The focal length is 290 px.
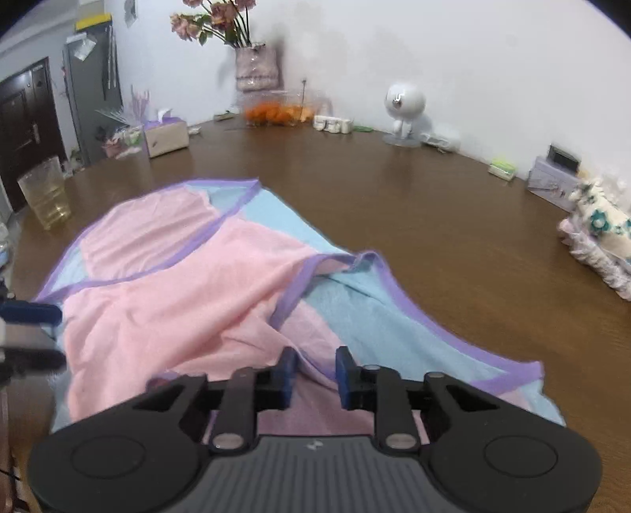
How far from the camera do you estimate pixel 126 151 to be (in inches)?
25.67

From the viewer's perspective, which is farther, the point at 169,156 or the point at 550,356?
the point at 169,156

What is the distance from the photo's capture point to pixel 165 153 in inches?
21.51

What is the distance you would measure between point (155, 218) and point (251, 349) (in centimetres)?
22.7

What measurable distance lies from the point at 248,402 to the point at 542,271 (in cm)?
28.8

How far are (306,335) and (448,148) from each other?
51.7 cm

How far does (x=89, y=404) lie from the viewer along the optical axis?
13.0 cm

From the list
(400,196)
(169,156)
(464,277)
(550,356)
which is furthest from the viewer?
(169,156)

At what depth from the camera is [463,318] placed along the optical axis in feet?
0.611

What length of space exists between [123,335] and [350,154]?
41.1cm

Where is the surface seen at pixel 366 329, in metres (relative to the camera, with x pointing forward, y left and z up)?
(0.183, -0.033, -0.046)

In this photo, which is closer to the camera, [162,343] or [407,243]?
[162,343]

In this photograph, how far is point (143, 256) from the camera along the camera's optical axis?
0.252m

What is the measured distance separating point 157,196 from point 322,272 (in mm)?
278

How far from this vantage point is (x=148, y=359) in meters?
0.158

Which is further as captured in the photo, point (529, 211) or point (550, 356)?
point (529, 211)

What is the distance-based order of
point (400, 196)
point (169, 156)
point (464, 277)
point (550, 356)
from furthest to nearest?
1. point (169, 156)
2. point (400, 196)
3. point (464, 277)
4. point (550, 356)

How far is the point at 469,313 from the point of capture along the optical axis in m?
0.189

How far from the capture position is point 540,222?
1.016ft

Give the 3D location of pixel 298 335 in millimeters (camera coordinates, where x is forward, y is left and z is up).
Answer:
(180, 11, -49)

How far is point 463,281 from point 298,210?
174mm

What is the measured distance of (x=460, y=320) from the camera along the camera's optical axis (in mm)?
185

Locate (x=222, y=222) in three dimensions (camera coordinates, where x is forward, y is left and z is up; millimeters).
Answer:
(285, 93, 35)
